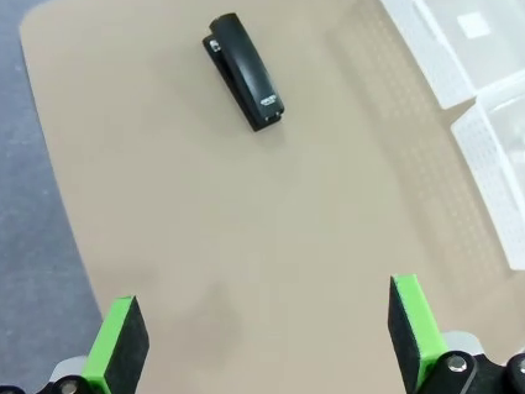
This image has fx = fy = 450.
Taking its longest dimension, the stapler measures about 12.0 cm.
